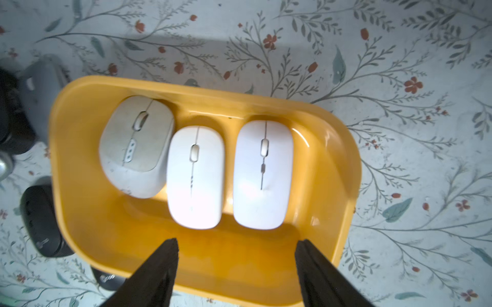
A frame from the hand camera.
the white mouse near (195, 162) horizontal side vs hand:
left
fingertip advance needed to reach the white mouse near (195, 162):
8.5 cm
